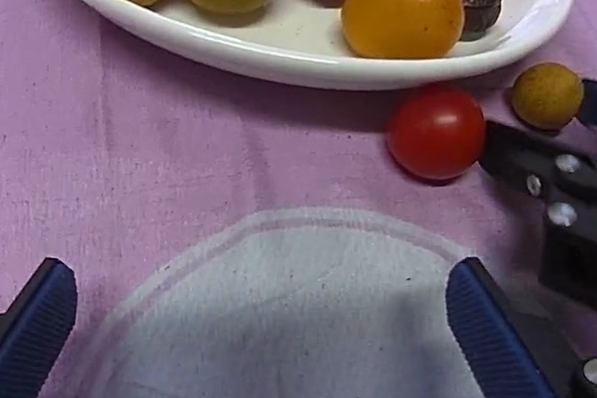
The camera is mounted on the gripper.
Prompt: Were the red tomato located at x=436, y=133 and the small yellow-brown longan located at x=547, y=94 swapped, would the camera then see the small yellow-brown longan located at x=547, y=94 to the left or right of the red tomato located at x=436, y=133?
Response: Left.

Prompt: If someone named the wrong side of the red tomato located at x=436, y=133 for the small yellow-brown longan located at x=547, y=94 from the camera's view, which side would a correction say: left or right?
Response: Right.

